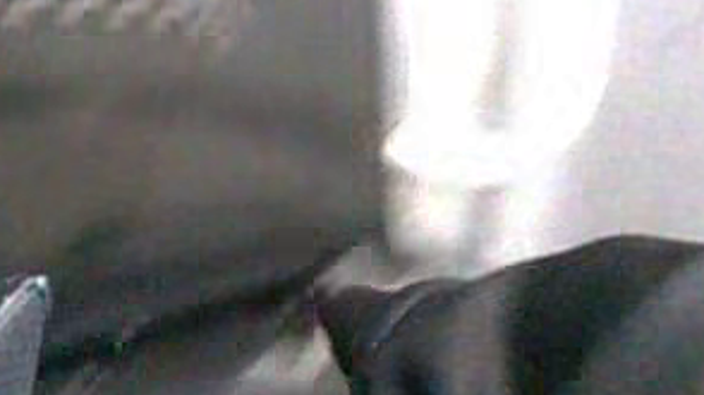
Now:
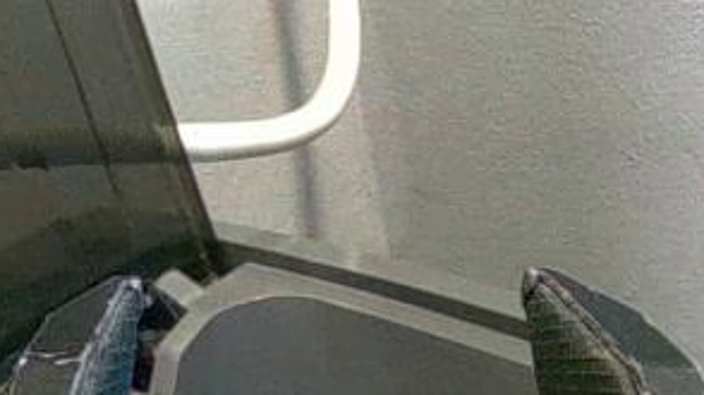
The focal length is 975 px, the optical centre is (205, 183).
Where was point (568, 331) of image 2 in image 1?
on the gripper
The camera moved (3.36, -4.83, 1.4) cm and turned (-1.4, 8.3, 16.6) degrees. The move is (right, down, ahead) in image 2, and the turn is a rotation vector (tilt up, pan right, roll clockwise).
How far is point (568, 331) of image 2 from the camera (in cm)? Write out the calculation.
Same point in image 1: it moves with the camera, so can't triangulate
Depth by eye: about 9.8 cm
